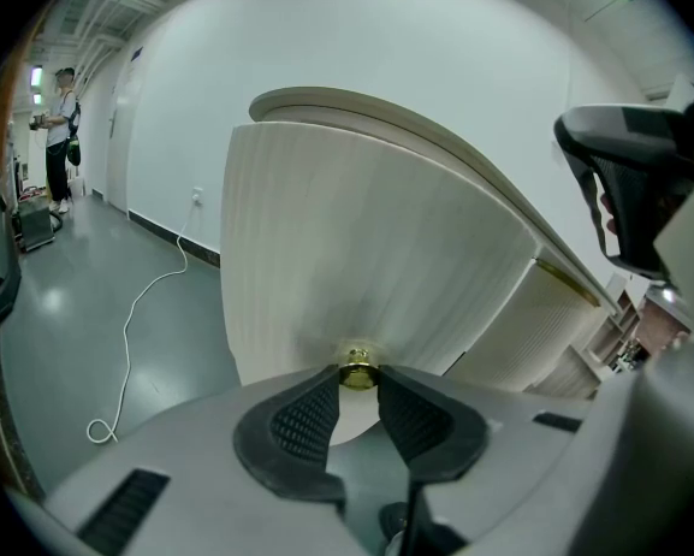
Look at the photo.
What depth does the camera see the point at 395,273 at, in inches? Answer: 3.7
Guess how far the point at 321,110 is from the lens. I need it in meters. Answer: 0.128
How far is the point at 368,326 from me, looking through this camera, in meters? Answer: 0.105
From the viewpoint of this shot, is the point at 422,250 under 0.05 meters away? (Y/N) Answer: N
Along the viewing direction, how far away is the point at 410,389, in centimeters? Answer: 7.0
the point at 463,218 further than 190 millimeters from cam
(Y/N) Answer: N
